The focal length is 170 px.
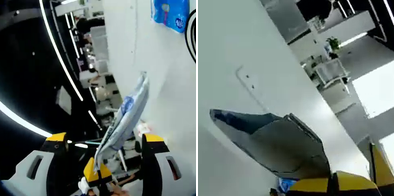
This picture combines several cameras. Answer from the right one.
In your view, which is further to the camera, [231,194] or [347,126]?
[347,126]

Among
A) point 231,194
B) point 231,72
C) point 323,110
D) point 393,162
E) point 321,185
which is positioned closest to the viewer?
point 321,185

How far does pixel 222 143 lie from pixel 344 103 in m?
3.650

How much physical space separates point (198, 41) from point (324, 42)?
3509 mm

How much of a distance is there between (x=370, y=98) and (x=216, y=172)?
374.6cm

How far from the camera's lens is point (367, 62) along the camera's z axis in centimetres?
479.2

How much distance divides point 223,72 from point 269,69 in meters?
0.256

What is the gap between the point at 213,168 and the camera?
23.7 centimetres

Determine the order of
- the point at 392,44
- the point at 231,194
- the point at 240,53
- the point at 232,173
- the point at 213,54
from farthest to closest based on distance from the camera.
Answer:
1. the point at 392,44
2. the point at 240,53
3. the point at 213,54
4. the point at 232,173
5. the point at 231,194

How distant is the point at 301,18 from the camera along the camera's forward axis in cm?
101.1

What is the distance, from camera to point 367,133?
1.603 m

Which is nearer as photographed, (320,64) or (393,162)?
(393,162)

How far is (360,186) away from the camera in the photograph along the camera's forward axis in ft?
0.267

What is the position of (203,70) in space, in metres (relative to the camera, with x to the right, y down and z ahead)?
(-0.199, -0.057, 0.315)

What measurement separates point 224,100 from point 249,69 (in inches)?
6.84

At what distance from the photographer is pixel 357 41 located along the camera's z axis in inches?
233.46

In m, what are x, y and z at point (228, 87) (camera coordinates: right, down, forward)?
(-0.157, -0.023, 0.370)

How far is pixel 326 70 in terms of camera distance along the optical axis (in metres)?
3.274

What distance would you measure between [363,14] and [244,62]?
227.56 inches

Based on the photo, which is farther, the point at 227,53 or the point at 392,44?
the point at 392,44

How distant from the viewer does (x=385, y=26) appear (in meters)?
4.479

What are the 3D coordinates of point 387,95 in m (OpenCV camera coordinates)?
(1.971, -0.054, 3.265)

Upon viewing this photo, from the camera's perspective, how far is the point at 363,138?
5.246 ft
